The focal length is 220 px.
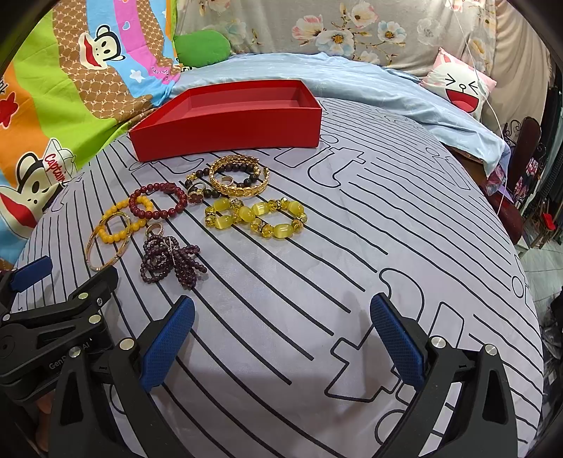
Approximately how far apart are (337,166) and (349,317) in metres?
0.16

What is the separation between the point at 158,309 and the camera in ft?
0.40

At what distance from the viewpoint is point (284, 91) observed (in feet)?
1.22

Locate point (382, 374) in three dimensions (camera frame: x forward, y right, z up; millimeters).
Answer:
(94, 56, -76)

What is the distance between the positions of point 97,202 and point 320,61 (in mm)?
1147

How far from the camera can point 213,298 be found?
0.13m

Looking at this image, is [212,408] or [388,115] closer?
[212,408]

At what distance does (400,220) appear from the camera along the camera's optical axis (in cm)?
17.0

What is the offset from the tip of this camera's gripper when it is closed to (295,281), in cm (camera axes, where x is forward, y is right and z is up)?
(0.7, 0.7, 0.9)

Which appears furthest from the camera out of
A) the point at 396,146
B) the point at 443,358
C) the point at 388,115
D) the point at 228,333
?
the point at 388,115

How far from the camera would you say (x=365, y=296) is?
0.13 meters

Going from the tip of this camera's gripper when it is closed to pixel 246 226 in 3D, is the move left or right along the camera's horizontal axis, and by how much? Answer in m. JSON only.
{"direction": "left", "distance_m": 0.029}

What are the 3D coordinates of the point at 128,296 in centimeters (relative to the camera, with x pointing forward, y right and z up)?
(12.4, -11.1, -4.2)

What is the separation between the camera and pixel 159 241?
152mm

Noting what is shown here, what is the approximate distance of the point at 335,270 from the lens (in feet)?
0.46

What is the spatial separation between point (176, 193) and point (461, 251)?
0.900 ft

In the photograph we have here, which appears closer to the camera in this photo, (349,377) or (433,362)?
(433,362)

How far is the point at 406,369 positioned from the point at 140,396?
93mm

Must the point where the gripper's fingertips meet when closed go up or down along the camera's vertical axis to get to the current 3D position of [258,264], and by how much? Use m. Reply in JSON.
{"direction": "up", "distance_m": 0.019}

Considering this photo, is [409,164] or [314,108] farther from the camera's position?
[409,164]

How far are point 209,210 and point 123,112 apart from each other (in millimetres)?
460

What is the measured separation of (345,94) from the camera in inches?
18.35

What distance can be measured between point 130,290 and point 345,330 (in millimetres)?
149

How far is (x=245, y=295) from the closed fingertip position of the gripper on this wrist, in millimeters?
24

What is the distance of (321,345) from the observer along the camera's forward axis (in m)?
0.11

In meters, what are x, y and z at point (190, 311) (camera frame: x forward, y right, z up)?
(0.107, -0.050, -0.040)

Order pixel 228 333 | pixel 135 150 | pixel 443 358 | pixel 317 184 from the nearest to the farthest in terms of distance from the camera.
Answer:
pixel 443 358 < pixel 228 333 < pixel 317 184 < pixel 135 150
